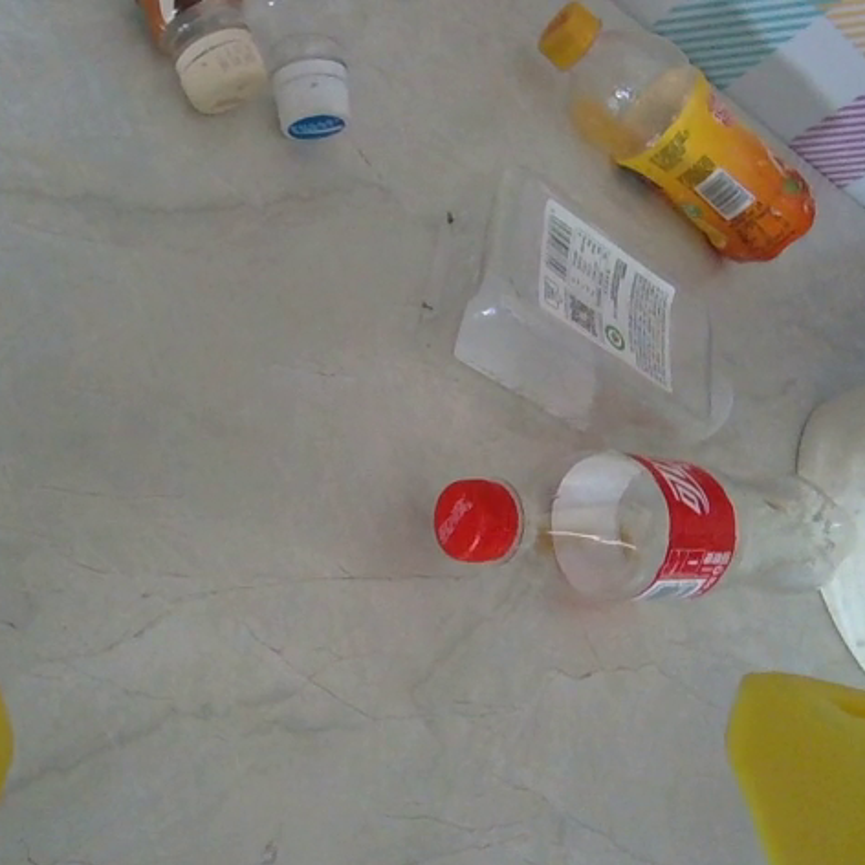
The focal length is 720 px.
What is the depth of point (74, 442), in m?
0.23
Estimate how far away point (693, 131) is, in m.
0.41
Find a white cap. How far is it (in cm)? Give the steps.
Pixel: (312, 101)
Endpoints: (275, 98), (349, 98)
Size in pixels = 349 - 275 = 74 px
Real size ≈ 3.0 cm
Depth = focal length * real size / size in pixels = 720 * 3.0 / 74 = 29.2 cm
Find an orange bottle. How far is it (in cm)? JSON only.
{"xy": [647, 105], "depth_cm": 40.6}
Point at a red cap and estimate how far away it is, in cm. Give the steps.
Pixel: (479, 512)
Endpoints: (435, 520), (521, 520)
Size in pixels = 521 - 435 = 86 px
Real size ≈ 3.1 cm
Depth = focal length * real size / size in pixels = 720 * 3.1 / 86 = 26.0 cm
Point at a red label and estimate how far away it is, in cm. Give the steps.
Pixel: (704, 530)
Endpoints: (683, 462), (688, 596)
Size in pixels = sqrt((688 - 683)^2 + (596 - 462)^2) = 134 px
Real size ≈ 5.6 cm
Depth = focal length * real size / size in pixels = 720 * 5.6 / 134 = 30.1 cm
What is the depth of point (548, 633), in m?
0.31
